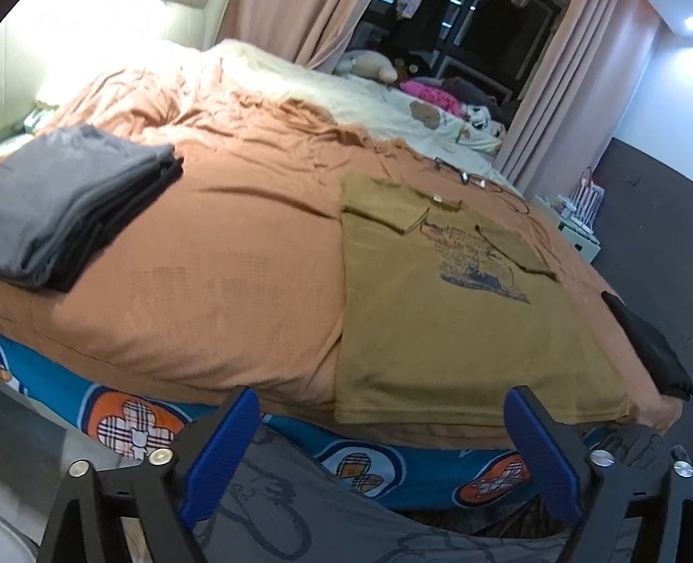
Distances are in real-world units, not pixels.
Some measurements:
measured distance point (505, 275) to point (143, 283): 56 cm
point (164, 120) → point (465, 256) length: 75 cm
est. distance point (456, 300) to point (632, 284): 173 cm
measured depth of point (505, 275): 56 cm
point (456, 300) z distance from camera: 43 cm
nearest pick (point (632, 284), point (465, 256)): point (465, 256)
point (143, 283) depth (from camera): 28 cm
